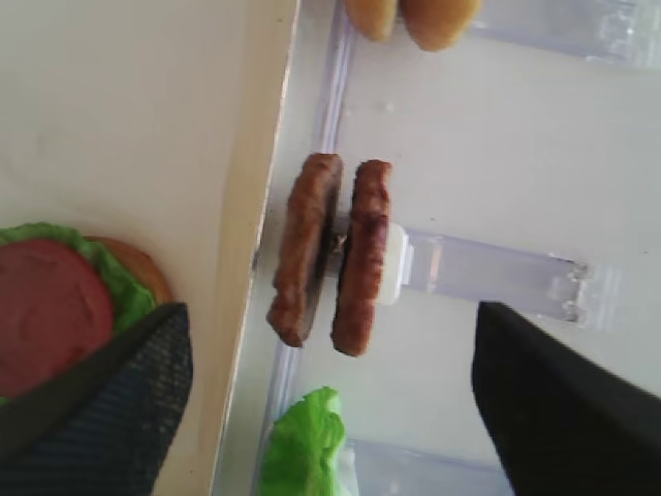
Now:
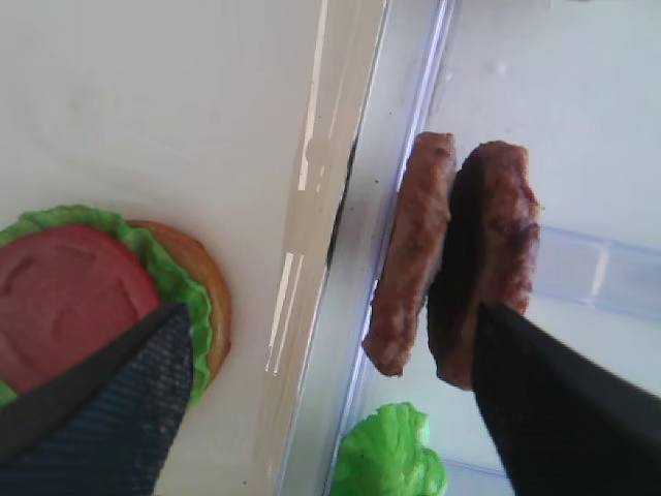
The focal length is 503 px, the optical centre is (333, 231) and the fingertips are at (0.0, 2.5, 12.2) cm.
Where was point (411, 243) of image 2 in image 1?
[295, 233]
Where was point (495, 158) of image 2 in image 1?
[364, 170]
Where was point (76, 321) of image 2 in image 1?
[40, 322]
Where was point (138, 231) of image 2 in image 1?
[93, 244]
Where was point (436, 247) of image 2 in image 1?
[313, 234]
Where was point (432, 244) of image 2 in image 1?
[309, 232]
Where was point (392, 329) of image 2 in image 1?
[286, 301]
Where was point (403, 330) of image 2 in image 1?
[294, 302]
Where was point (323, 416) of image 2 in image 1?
[258, 406]
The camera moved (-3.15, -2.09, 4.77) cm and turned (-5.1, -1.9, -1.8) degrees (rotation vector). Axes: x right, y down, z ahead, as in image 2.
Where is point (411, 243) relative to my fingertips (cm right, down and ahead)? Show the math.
In image 1: (295, 233)
Lens distortion: small
Corrected for the turn = (295, 233) rotated by (5.1, 1.9, 1.8) degrees = (312, 187)
Disparity in x = 312 - 411 = -99 px
Pixels from centre = 312 - 333 = -21 px
Depth = (focal length * move right - pixels from centre * move ahead) / disparity = (503 * (-3.15) - (-21) * 4.77) / (-99) = (-1584.45 - (-100.17)) / (-99) = -1484.28 / (-99) = 15.0 cm
Right of the camera = (x - centre x) * depth / focal length = (411 - 333) * 15.0 / 503 = 2.3 cm
Down from the camera = (y - centre y) * depth / focal length = (243 - 231) * 15.0 / 503 = 0.4 cm
Offset = (right, down, depth) - fingertips = (2.3, 0.4, 15.0) - (0.0, 2.5, 12.2) = (2.3, -2.1, 2.8) cm
Would closing now pinch that exact spot? no
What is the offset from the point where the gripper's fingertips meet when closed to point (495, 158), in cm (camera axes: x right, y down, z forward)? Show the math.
In image 1: (364, 170)
Lens distortion: small
Corrected for the turn = (364, 170) rotated by (5.1, 1.9, 1.8) degrees = (384, 125)
Disparity in x = 384 - 495 = -111 px
Pixels from centre = 384 - 333 = 51 px
Depth = (focal length * move right - pixels from centre * move ahead) / disparity = (503 * (-3.15) - 51 * 4.77) / (-111) = (-1584.45 - 243.27) / (-111) = -1827.72 / (-111) = 16.5 cm
Right of the camera = (x - centre x) * depth / focal length = (495 - 333) * 16.5 / 503 = 5.3 cm
Down from the camera = (y - centre y) * depth / focal length = (158 - 231) * 16.5 / 503 = -2.4 cm
Offset = (right, down, depth) - fingertips = (5.3, -2.4, 16.5) - (0.0, 2.5, 12.2) = (5.3, -4.9, 4.3) cm
Would closing now pinch that exact spot? no
